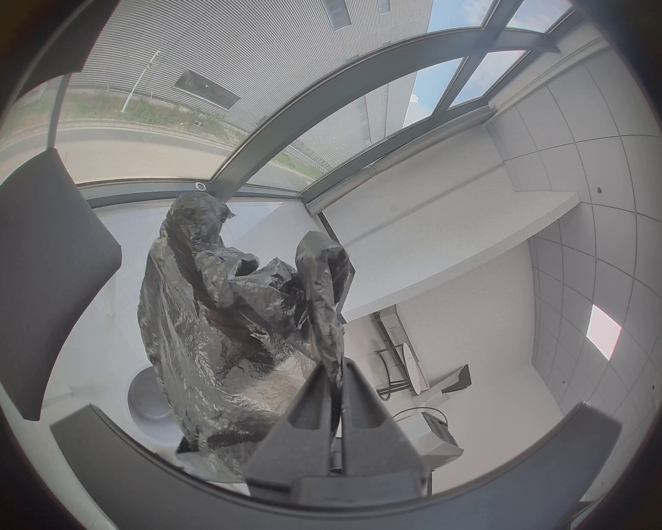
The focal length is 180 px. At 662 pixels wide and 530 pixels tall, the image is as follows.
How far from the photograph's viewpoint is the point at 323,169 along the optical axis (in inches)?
76.59

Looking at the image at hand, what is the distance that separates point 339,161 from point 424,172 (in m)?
1.209

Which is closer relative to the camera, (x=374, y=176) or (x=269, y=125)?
(x=269, y=125)

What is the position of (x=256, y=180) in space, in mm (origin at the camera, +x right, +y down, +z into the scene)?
(-613, -709, 1320)

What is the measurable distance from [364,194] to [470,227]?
1566 millimetres

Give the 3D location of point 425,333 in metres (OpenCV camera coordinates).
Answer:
(1.530, 1.081, 2.572)

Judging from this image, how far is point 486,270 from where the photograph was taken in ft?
7.014

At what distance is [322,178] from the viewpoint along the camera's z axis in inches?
85.59

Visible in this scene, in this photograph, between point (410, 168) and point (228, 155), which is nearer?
point (228, 155)

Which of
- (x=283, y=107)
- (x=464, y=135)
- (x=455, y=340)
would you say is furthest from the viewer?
(x=455, y=340)

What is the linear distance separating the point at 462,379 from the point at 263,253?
410.9 centimetres

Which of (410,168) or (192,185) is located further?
(410,168)

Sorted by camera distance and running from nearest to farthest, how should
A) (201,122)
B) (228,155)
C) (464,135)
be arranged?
1. (201,122)
2. (228,155)
3. (464,135)

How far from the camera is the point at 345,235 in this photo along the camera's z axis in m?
2.644

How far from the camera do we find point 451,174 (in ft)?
6.648

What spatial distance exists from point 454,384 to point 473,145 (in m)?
4.222

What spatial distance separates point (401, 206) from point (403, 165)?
0.574 metres

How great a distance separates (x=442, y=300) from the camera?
2.402 m

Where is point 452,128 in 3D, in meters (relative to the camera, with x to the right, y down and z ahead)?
(1.502, -1.695, 1.573)

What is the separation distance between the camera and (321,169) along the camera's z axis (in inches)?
74.52

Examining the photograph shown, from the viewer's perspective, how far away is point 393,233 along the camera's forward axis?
2.421 meters

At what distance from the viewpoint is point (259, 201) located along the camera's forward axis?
4.765 ft

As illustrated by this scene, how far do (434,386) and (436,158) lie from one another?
3927 millimetres
